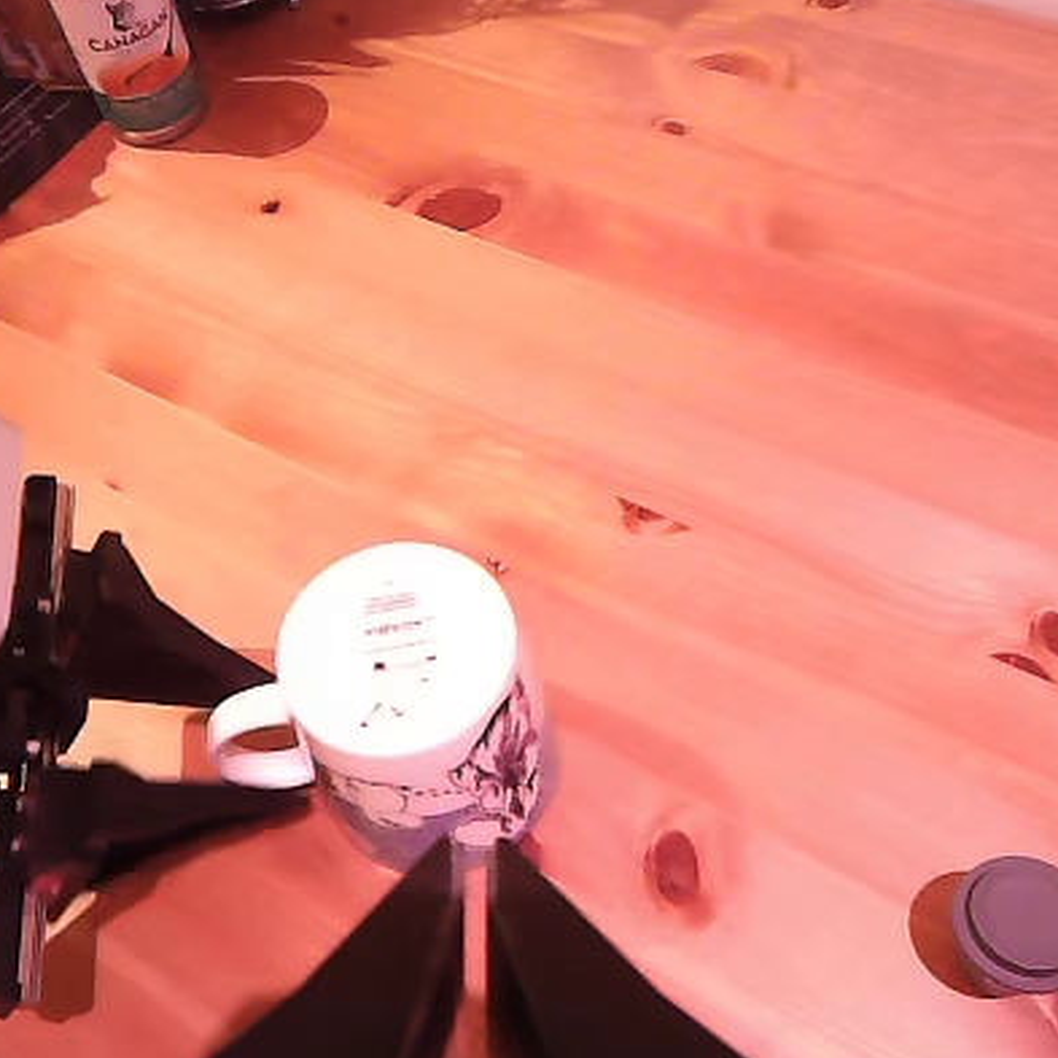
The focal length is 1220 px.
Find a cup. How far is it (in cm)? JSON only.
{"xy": [410, 695], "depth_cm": 34.5}
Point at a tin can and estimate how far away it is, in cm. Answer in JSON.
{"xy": [127, 36], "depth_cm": 57.3}
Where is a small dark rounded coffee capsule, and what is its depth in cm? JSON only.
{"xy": [1024, 922], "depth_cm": 32.6}
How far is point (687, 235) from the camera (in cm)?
52.3
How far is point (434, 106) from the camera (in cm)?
59.4
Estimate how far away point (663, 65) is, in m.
0.582
